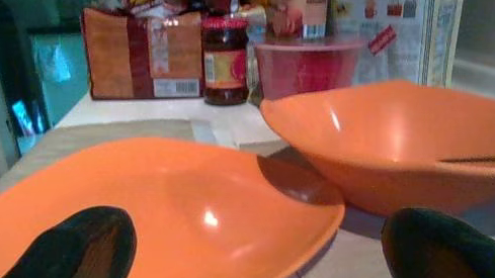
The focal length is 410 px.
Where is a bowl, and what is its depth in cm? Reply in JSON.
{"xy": [293, 67], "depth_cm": 45.3}
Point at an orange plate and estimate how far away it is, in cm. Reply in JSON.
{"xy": [230, 221], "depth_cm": 25.8}
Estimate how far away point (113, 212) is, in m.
0.09
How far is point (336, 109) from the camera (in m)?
0.35
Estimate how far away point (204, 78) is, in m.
0.56
